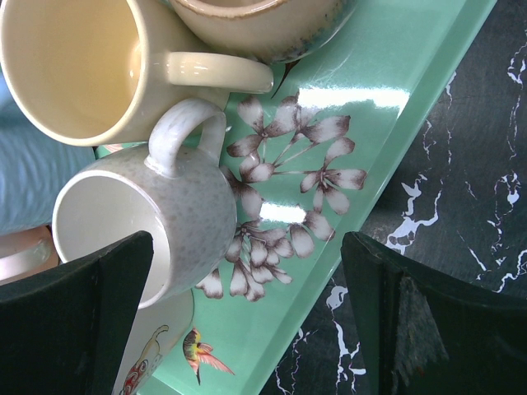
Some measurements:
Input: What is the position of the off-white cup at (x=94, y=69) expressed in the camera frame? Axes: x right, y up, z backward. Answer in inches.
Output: [-4.1, 3.2, -7.8]
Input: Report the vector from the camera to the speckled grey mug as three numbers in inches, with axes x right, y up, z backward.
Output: [-1.9, 0.2, -6.3]
